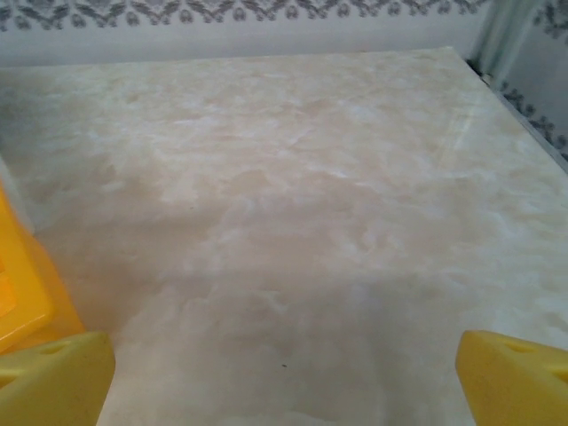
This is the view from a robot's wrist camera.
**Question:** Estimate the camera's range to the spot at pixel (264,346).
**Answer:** 18.7 cm

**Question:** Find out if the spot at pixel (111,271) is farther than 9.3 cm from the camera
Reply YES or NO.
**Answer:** YES

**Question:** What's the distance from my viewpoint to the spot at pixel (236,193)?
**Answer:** 26.4 cm

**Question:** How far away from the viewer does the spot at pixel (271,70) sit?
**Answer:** 39.3 cm

